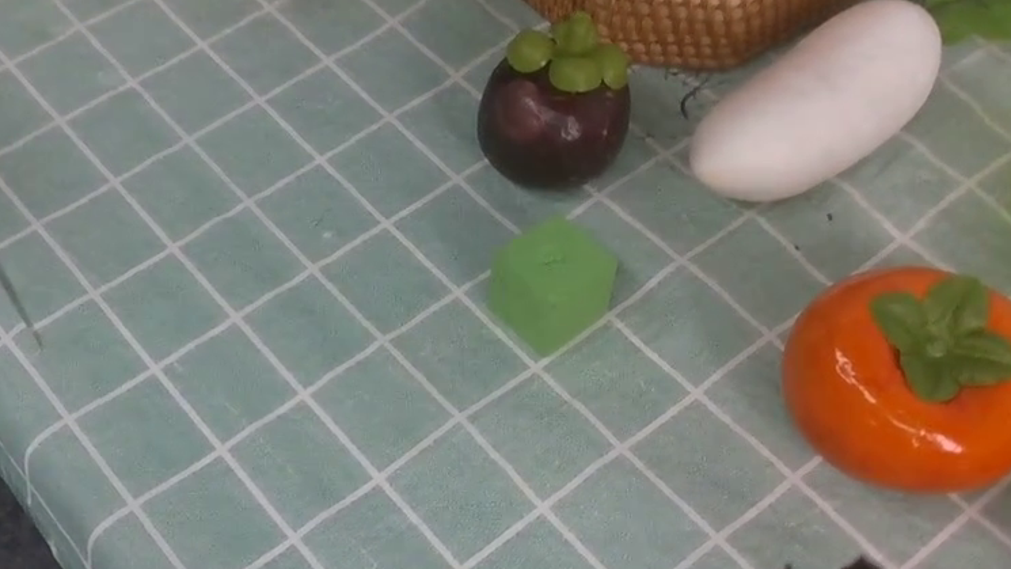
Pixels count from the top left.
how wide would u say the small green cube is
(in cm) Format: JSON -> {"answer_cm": 4.8}
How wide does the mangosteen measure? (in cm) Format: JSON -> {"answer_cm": 6.1}
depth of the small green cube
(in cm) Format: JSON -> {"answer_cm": 47.1}
